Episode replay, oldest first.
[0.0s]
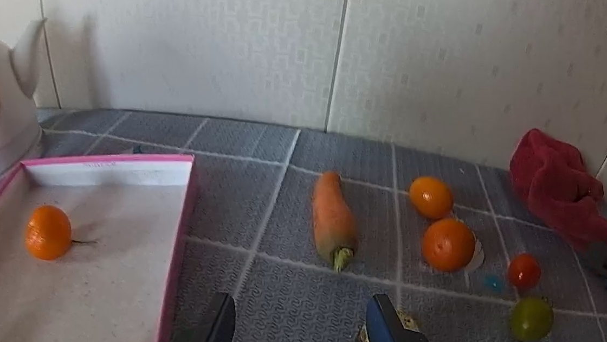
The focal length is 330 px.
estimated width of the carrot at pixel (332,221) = 0.029 metres
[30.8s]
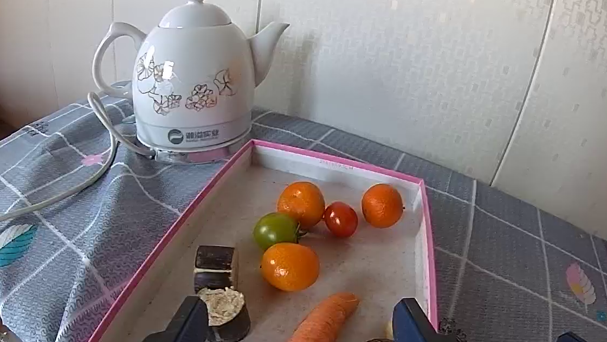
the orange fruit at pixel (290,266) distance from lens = 0.215 metres
